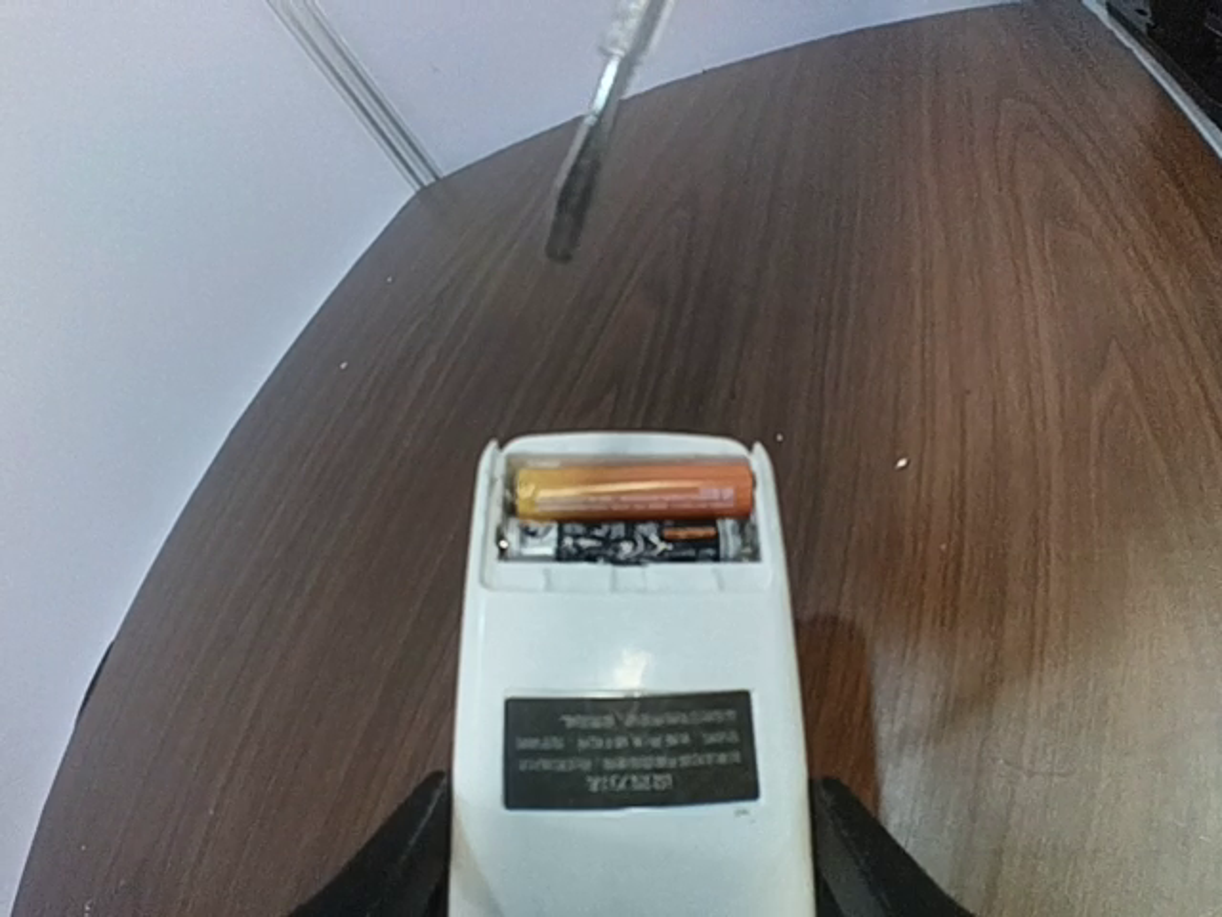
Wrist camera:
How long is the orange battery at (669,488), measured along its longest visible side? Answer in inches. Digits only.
1.7

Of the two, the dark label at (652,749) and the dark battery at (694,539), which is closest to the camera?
dark label

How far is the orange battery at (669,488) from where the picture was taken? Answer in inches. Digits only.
4.5

